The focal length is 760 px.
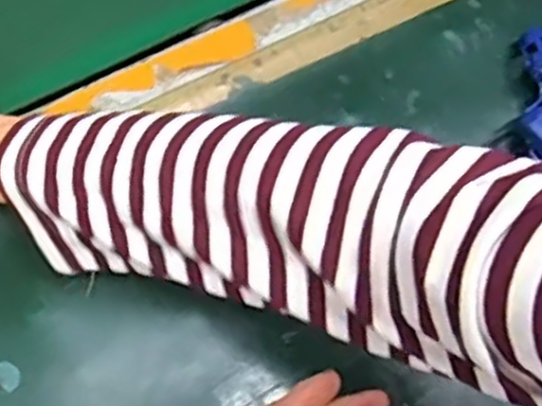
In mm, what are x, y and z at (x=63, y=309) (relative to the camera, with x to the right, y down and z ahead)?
(-116, 60, 408)

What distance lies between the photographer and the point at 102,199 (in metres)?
0.349

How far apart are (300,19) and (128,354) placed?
9.51 inches

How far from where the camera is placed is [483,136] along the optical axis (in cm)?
49.2

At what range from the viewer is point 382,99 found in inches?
19.12

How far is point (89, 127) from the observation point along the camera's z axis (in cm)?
36.6

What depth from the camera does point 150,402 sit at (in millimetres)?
406

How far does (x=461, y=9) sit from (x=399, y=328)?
0.283 meters

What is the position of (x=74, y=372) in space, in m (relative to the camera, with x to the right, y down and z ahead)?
(-0.109, 0.093, 0.403)

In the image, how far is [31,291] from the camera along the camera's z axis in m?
0.408

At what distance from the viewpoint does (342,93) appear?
1.588 ft

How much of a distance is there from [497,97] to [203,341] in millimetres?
249

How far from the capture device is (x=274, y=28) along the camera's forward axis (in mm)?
493

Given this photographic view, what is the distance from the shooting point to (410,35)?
50.7 cm

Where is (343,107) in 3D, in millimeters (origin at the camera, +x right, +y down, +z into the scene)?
(43, -59, 480)

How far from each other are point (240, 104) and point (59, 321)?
0.172 meters
